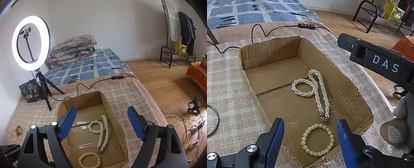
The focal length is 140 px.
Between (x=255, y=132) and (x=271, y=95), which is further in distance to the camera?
(x=271, y=95)

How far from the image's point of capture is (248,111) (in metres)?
0.237

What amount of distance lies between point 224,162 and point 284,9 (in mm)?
735

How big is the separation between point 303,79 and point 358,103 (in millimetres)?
130

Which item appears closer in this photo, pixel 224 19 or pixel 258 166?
pixel 258 166

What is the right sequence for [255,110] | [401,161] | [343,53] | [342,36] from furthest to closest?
1. [343,53]
2. [255,110]
3. [342,36]
4. [401,161]

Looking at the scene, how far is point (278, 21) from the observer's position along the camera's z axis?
1.726 feet

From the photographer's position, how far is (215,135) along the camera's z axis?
0.188 metres

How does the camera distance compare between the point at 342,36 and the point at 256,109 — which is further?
the point at 256,109

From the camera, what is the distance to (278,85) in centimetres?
29.1

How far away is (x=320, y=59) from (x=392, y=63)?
0.234m

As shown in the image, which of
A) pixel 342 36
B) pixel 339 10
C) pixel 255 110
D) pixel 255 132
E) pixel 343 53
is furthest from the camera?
pixel 339 10

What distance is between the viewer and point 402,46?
1270 mm

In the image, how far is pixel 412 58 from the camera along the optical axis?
1200 millimetres

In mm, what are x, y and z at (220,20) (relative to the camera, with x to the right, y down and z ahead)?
(-373, -265, 444)

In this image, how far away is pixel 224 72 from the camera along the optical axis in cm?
27.7

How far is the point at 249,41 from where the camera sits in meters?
0.367

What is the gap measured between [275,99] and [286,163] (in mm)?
124

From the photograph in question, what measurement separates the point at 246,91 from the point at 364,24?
6.495 ft

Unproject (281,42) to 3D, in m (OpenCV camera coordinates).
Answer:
(-0.067, -0.099, 0.313)

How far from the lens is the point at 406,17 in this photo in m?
1.697

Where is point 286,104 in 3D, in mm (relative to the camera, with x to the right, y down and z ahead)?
(-46, 40, 266)

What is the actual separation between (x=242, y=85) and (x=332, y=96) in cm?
19.9
